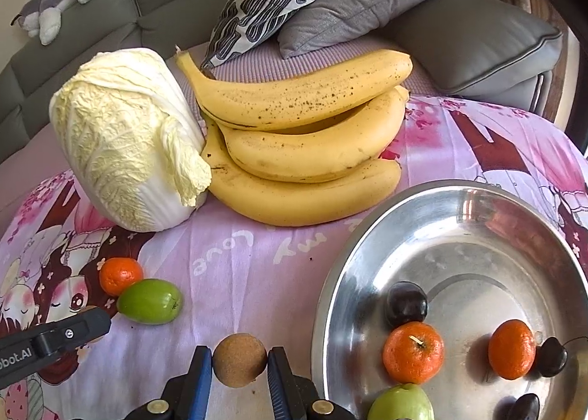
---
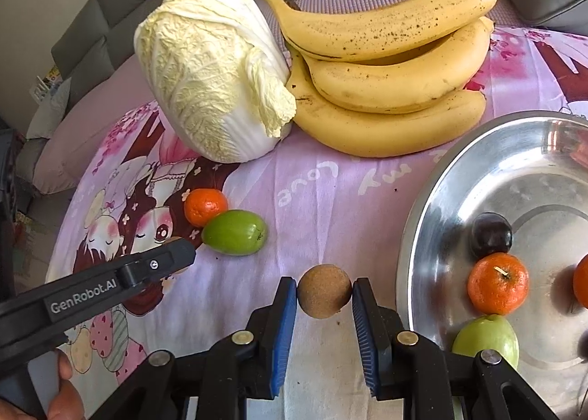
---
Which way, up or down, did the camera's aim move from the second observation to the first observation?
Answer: up
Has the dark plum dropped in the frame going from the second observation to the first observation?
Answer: yes
